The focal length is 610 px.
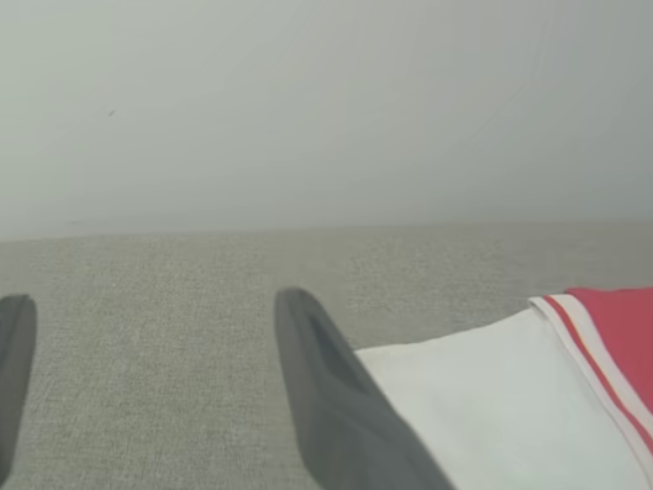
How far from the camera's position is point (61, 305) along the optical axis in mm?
331

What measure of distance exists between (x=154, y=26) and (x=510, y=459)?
0.436 m

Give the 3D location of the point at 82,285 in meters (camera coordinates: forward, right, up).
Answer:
(0.349, -0.148, -0.025)

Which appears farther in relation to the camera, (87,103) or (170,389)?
(87,103)

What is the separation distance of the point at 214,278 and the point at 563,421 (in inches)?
7.58

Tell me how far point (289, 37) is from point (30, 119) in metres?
0.254

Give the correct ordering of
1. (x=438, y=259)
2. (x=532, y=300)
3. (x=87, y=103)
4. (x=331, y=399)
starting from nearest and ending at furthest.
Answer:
(x=331, y=399) < (x=532, y=300) < (x=438, y=259) < (x=87, y=103)

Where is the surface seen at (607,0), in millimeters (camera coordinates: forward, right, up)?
(522, 210, 186)

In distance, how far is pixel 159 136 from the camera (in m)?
0.556

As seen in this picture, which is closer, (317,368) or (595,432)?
(317,368)

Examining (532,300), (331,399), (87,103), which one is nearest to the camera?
(331,399)

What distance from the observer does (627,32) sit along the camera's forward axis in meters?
0.534

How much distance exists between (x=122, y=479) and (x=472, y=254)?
0.783ft

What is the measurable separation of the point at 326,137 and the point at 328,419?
0.497 meters

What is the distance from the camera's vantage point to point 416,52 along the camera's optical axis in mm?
531

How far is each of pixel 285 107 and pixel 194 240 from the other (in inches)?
7.65

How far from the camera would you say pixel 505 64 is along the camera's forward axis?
1.775 ft

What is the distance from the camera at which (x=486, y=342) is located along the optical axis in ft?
0.928

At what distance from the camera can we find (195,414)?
252 mm

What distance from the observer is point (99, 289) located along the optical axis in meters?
0.346

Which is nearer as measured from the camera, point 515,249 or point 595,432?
point 595,432

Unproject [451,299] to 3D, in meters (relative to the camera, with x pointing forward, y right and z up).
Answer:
(0.331, 0.061, -0.028)

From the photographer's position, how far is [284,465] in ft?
0.755
